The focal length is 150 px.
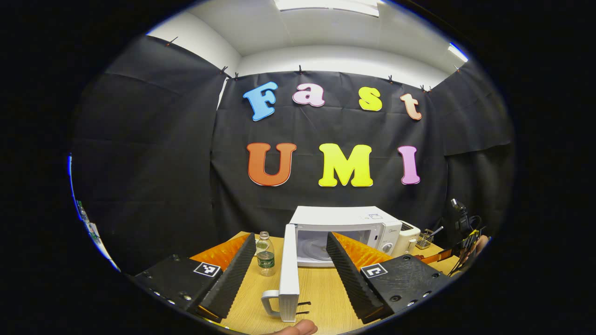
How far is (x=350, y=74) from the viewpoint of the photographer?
2.911 ft

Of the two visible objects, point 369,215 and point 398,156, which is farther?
point 398,156

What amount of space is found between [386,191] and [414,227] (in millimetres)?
369

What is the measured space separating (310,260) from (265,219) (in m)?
0.433

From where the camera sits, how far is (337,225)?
1.377 feet

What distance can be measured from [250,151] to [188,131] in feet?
1.355

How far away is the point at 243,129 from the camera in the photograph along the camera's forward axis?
2.944 ft

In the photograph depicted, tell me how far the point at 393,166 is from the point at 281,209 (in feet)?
2.481

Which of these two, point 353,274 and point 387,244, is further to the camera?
point 387,244

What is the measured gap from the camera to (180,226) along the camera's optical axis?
1.888 feet

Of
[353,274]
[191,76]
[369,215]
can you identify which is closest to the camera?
[353,274]

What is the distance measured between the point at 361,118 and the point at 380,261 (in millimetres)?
999

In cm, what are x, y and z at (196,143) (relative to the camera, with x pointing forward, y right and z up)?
(71.1, -58.0, 16.7)

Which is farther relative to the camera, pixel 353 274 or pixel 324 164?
pixel 324 164

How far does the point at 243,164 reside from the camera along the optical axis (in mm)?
869

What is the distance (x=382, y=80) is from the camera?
86.6cm

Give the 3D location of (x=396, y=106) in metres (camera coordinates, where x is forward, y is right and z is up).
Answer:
(0.843, 0.762, 0.539)

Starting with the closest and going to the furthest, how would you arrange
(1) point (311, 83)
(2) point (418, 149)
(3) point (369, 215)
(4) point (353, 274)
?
(4) point (353, 274)
(3) point (369, 215)
(2) point (418, 149)
(1) point (311, 83)

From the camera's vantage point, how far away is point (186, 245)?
57.8cm

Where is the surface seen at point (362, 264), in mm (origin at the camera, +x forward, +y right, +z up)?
(76, 46, -76)

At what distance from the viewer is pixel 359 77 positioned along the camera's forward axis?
2.892 ft

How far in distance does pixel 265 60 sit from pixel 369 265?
6.169 ft

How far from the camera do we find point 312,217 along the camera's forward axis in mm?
500
